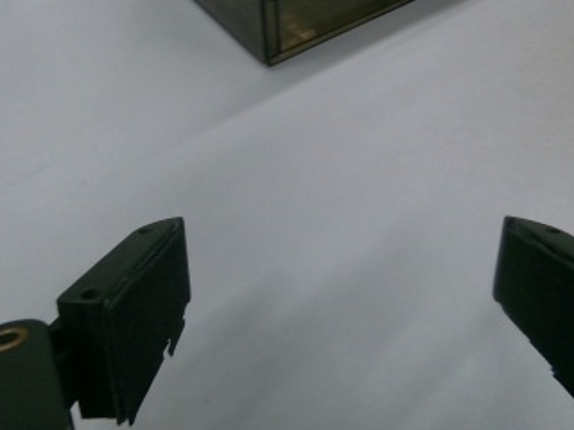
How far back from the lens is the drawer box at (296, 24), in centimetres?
Depth: 18 centimetres.

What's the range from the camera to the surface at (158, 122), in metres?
Maybe 0.17 metres.

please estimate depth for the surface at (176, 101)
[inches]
7 inches or so.

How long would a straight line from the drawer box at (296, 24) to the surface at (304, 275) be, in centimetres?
approx 12 centimetres

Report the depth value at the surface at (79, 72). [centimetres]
Around 19 centimetres.

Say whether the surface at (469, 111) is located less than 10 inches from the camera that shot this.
Yes.

